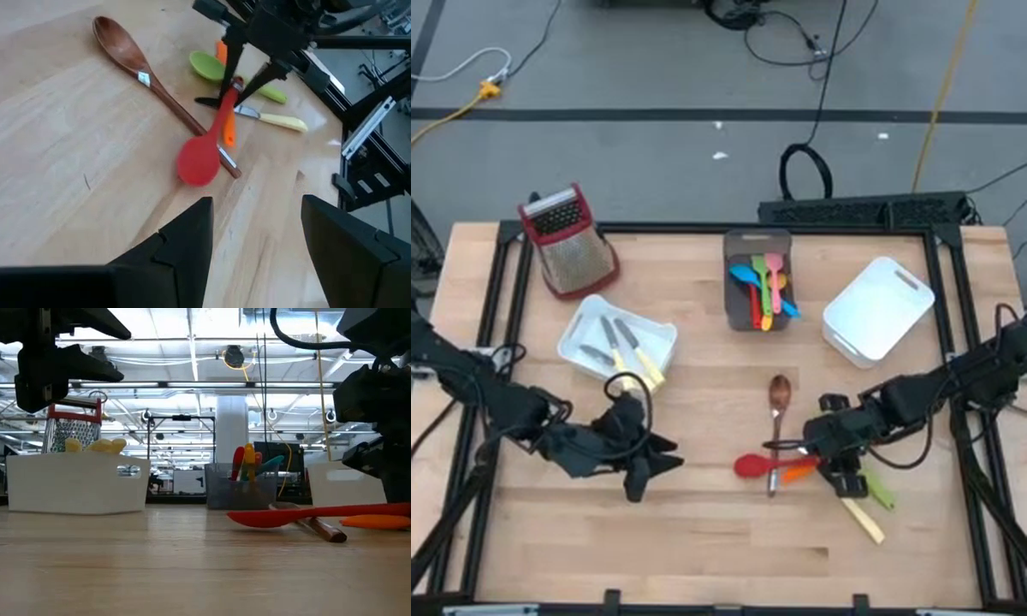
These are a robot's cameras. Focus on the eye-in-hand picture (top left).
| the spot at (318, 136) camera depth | 48.6 cm |
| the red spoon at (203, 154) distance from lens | 27.6 cm |
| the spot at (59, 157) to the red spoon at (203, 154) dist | 12.2 cm |
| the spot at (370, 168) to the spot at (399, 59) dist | 450.3 cm |
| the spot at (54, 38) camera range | 27.1 cm |
